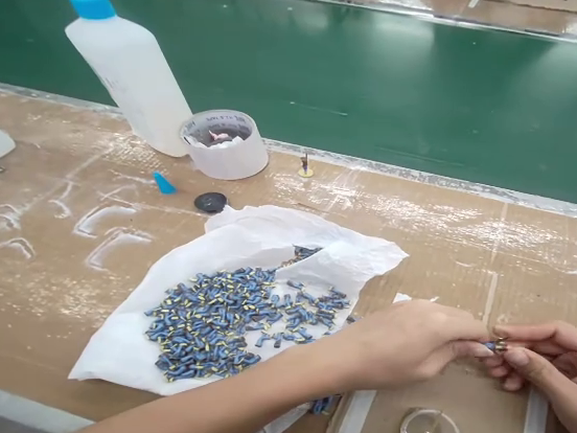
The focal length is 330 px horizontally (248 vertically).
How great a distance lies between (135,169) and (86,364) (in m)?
0.291

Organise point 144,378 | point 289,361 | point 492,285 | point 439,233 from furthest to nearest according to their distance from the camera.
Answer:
point 439,233 > point 492,285 > point 144,378 > point 289,361

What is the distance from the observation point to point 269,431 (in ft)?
0.717

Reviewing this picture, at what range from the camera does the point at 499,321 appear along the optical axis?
0.824 feet

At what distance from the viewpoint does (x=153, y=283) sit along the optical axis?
1.022 feet

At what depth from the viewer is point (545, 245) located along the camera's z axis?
1.001 feet

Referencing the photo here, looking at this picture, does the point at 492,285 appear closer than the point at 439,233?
Yes

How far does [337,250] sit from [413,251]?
0.278 feet

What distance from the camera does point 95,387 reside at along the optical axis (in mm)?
269

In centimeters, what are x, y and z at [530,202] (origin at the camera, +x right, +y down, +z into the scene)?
(28.7, -2.7, 35.4)

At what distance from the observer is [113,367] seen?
25.8 cm

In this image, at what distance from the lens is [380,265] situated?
28.0cm

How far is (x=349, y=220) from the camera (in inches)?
14.15

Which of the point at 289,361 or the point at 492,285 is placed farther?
the point at 492,285

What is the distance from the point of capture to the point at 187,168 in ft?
1.453

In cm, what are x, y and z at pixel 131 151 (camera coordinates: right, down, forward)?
(-18.4, -10.0, 48.0)

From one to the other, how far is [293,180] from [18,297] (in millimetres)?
297

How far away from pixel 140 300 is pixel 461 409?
0.949 feet

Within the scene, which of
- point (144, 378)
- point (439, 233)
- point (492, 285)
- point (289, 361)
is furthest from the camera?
point (439, 233)

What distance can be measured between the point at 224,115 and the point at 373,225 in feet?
0.782

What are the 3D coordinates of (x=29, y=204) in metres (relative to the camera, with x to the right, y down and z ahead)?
(-0.267, -0.011, 0.425)

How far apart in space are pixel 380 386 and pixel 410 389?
6.9 centimetres

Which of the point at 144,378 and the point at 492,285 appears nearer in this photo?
the point at 144,378
